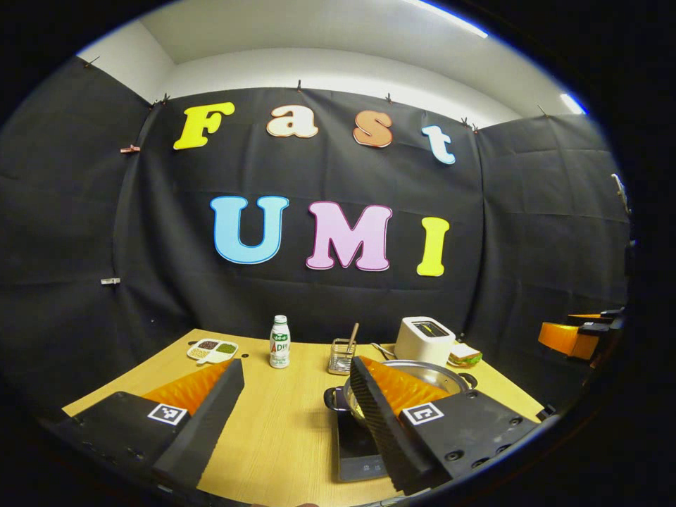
Q: Which is the more distant of pixel <377, 348> and pixel <444, 362>?
(1) pixel <444, 362>
(2) pixel <377, 348>
A: (2) pixel <377, 348>
Q: What's the z-distance of pixel <382, 181> from the camera?
(1) 455 mm
(2) 946 mm
A: (2) 946 mm
Q: What's the range from the camera to pixel <210, 379>?
(1) 431 mm
(2) 94 mm
(3) 925 mm
(4) 201 mm
A: (2) 94 mm
Q: Distance of pixel <305, 253> from camera < 500 mm?
(1) No
(2) Yes
A: (1) No
Q: i need the depth for pixel <353, 317>
(1) 933 mm
(2) 1727 mm
A: (1) 933 mm
